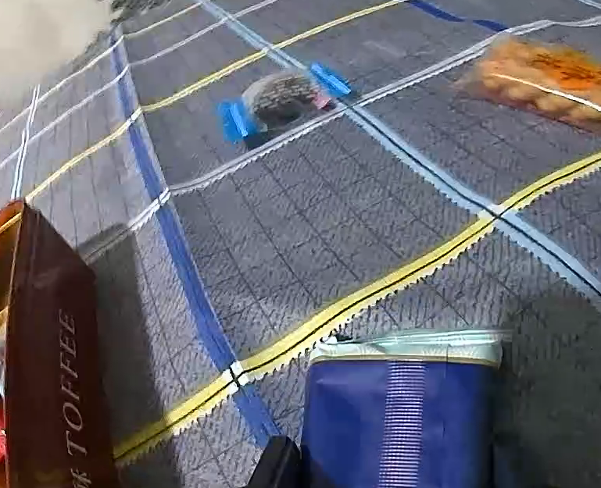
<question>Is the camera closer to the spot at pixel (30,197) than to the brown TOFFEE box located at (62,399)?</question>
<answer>nope</answer>
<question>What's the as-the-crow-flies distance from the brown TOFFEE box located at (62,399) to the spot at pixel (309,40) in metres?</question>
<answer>0.255 m</answer>
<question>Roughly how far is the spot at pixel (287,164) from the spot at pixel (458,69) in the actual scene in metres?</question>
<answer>0.103 m</answer>
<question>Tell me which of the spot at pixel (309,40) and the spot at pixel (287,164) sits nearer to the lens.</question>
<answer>the spot at pixel (287,164)</answer>
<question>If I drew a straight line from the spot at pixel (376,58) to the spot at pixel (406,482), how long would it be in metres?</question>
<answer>0.229 m</answer>
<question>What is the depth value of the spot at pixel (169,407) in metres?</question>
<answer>0.151 m</answer>
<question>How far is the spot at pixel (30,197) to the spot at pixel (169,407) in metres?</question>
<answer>0.220 m</answer>
